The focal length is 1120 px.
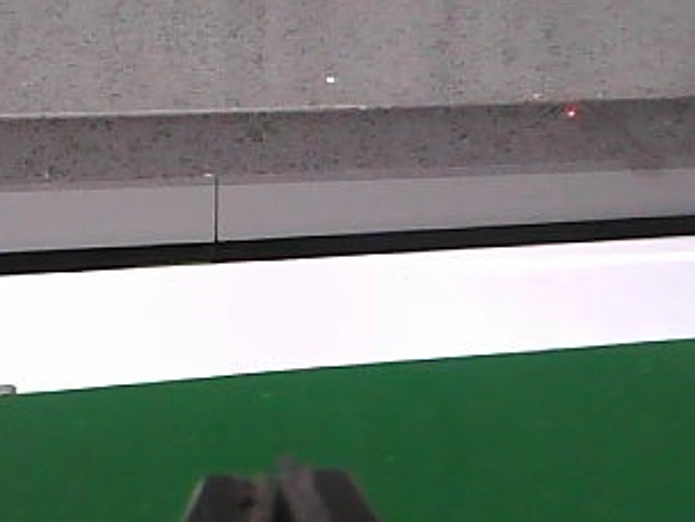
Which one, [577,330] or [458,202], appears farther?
[458,202]

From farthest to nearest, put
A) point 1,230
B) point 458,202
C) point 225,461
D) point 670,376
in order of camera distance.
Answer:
point 458,202
point 1,230
point 670,376
point 225,461

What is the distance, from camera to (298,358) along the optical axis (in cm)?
56.2

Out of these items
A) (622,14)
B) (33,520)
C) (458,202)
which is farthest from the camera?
(622,14)

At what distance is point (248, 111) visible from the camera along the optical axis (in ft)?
1.893

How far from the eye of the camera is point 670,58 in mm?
661

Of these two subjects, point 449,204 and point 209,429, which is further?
point 449,204

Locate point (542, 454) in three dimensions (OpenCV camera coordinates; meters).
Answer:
(0.071, 0.071, 0.417)

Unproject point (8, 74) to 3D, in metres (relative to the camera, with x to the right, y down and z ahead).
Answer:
(-0.181, -0.100, 0.592)

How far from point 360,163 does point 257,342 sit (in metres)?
0.114

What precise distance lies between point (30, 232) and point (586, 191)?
12.48 inches

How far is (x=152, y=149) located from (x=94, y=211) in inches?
2.08

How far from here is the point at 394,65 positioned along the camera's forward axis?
633mm

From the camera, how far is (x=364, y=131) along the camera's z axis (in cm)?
59.7

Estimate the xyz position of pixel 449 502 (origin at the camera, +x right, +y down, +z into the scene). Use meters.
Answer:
(0.035, 0.084, 0.392)

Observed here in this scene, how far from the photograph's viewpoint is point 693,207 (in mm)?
689

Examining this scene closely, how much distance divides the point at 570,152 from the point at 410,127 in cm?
9.4

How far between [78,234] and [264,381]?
0.215 metres

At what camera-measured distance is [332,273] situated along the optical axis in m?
0.627

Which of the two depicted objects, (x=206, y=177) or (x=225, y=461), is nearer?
(x=225, y=461)

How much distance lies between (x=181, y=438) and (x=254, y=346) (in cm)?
16.1

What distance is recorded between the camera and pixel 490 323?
0.600 metres

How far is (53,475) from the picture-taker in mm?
388
